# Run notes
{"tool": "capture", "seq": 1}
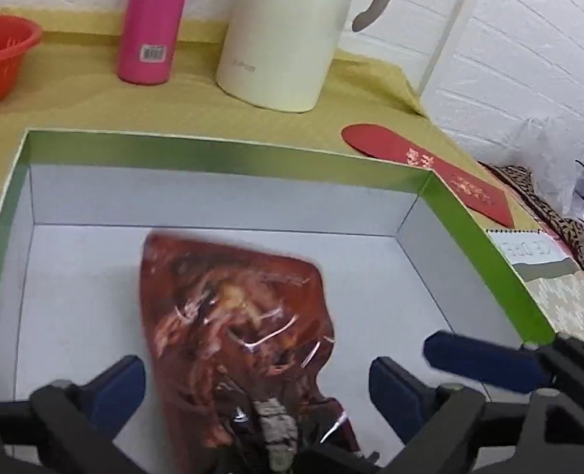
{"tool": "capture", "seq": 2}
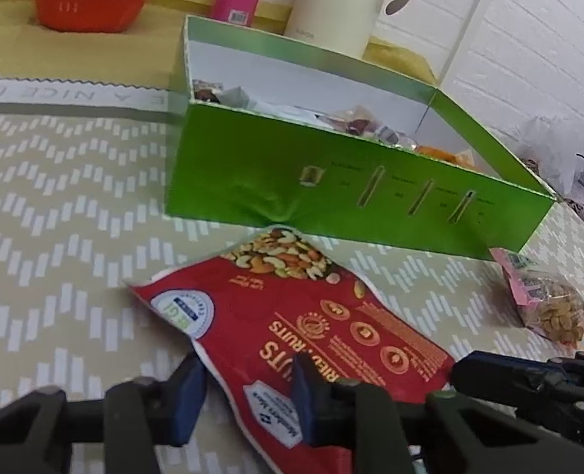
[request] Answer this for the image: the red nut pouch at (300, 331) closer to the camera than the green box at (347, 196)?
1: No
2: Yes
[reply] 2: Yes
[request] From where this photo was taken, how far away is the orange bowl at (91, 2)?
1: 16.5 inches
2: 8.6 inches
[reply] 1: 16.5 inches
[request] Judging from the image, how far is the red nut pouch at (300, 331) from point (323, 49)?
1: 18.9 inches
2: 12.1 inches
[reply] 2: 12.1 inches
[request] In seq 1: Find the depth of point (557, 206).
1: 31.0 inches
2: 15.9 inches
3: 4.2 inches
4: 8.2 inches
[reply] 1: 31.0 inches
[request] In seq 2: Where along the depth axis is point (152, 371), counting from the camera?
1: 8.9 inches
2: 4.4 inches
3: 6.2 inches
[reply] 3: 6.2 inches
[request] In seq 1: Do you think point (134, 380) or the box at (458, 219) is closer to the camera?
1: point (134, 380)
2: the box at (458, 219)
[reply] 1: point (134, 380)
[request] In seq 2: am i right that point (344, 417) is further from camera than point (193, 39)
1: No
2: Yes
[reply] 1: No
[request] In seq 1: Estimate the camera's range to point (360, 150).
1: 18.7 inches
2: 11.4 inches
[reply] 1: 18.7 inches
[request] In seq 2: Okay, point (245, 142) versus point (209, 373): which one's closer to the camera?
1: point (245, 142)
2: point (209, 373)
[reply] 2: point (209, 373)
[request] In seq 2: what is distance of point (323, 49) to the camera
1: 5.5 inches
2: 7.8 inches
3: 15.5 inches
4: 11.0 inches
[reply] 3: 15.5 inches
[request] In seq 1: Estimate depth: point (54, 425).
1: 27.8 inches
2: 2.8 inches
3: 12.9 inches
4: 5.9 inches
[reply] 2: 2.8 inches
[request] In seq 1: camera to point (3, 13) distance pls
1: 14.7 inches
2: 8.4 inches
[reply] 1: 14.7 inches
